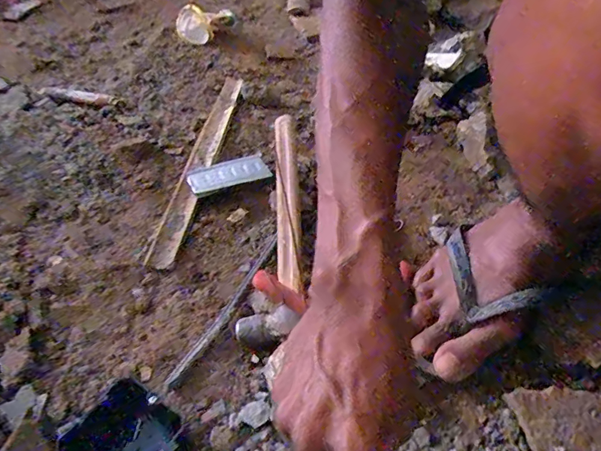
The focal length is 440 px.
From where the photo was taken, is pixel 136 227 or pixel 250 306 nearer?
pixel 250 306

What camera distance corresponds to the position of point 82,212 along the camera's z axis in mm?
504

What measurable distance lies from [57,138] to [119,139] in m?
0.08

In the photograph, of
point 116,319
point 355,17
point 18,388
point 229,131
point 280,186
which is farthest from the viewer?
point 229,131

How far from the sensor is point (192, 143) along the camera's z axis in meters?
0.59

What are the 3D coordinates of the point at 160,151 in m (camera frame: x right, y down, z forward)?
(-0.182, -0.096, 0.573)

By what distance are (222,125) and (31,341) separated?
0.35 meters

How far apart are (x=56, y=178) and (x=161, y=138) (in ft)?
0.45

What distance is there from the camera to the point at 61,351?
394 millimetres

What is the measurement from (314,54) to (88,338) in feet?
1.94

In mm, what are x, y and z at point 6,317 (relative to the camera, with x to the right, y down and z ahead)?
(-269, 84, 405)

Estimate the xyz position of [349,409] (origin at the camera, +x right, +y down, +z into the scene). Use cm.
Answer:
(2.5, 9.3, 22.4)

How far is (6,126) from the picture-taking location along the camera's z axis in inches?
22.48

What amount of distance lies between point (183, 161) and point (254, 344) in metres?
0.28

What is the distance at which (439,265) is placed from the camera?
43.8 cm

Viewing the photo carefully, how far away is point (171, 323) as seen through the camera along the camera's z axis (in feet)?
1.38

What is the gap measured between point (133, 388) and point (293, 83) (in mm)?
506

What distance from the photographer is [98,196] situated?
518 millimetres

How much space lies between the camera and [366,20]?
0.31 meters

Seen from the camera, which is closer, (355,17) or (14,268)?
(355,17)

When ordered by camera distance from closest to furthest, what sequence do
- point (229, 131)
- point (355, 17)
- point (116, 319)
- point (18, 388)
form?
point (355, 17)
point (18, 388)
point (116, 319)
point (229, 131)

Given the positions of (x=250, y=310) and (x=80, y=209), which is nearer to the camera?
(x=250, y=310)

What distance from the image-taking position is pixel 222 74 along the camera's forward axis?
2.343ft
